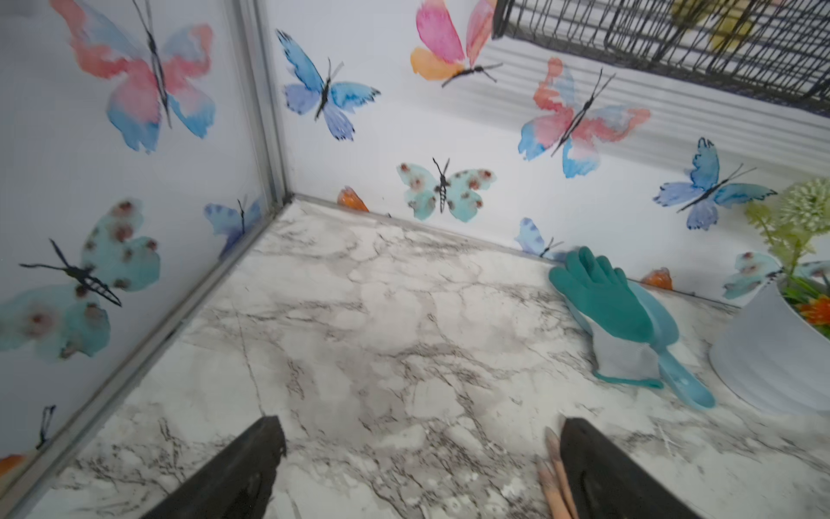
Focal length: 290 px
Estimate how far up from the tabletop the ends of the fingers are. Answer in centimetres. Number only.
18.4
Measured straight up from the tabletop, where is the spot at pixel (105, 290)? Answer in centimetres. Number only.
2.7
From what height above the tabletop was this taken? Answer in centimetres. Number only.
28.5
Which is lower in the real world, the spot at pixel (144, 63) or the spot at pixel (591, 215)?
spot at pixel (591, 215)
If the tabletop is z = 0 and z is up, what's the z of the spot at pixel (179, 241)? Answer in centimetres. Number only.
1.7
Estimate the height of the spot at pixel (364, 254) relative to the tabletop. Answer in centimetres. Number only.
0.0
